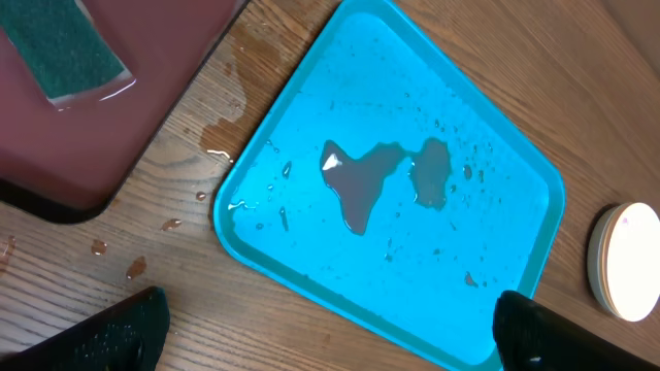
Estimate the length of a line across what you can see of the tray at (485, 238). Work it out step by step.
True span ~ 30.3 cm
Edges: (341, 315), (468, 79)
Apparent span = sqrt((468 - 341)**2 + (315 - 79)**2) = 268 px
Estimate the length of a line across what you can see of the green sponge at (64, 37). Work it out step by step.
True span ~ 4.7 cm
Edges: (26, 62), (89, 21)
Apparent span = sqrt((89 - 26)**2 + (62 - 21)**2) = 75 px
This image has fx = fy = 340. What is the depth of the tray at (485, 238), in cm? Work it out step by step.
Depth = focal length * true span / apparent span = 340 * 30.3 / 268 = 38.4 cm
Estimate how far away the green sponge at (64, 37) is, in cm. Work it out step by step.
Depth = focal length * true span / apparent span = 340 * 4.7 / 75 = 21.3 cm
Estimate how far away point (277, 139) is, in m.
0.312
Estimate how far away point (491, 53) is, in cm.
43.5
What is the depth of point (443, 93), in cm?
39.5
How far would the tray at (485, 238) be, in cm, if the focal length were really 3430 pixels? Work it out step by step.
Depth = focal length * true span / apparent span = 3430 * 30.3 / 268 = 387.8 cm
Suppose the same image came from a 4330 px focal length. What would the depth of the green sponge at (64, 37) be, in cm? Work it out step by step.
Depth = focal length * true span / apparent span = 4330 * 4.7 / 75 = 271.3 cm
